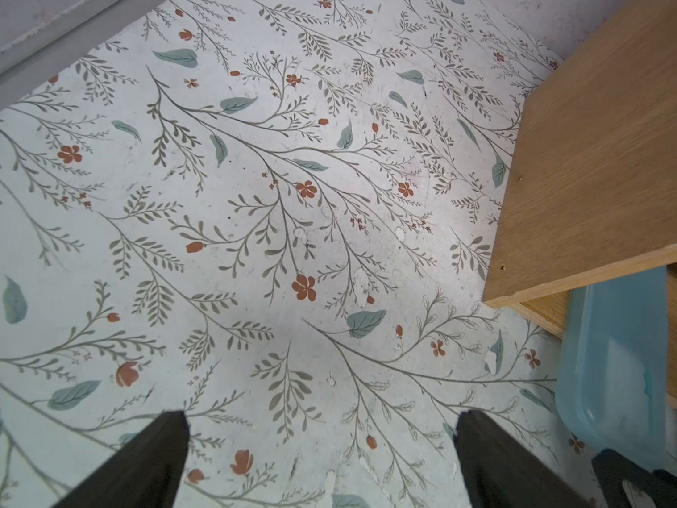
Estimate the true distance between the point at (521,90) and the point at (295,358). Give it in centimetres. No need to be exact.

The real-world distance between the point at (521,90) and the point at (295,358) is approximately 40 centimetres.

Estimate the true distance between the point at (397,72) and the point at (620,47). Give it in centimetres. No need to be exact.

The real-world distance between the point at (397,72) and the point at (620,47) is approximately 18 centimetres.

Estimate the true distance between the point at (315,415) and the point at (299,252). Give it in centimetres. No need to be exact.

The real-world distance between the point at (315,415) and the point at (299,252) is approximately 10 centimetres.

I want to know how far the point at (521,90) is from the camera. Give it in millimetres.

From the lens, the point at (521,90) is about 375 millimetres away.

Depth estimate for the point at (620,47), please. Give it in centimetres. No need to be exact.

The distance between the lens and the point at (620,47) is 25 centimetres.

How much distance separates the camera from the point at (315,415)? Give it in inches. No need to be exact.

The camera is separated from the point at (315,415) by 7 inches.

